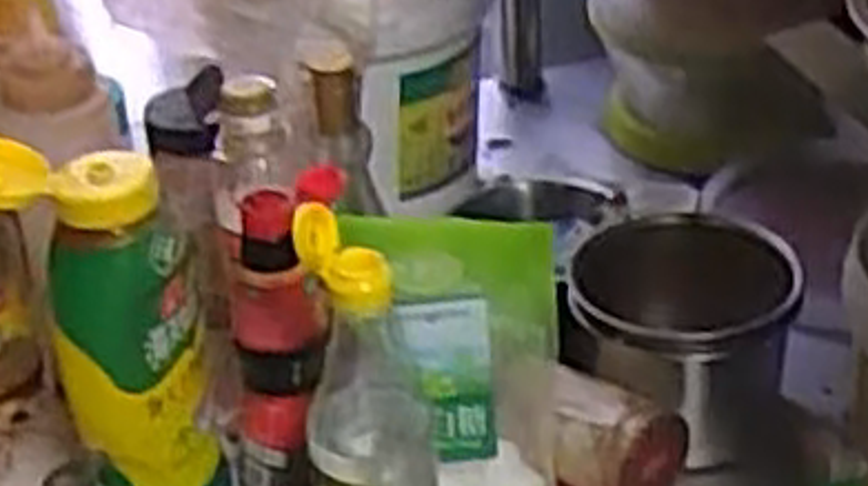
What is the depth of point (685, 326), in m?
0.90
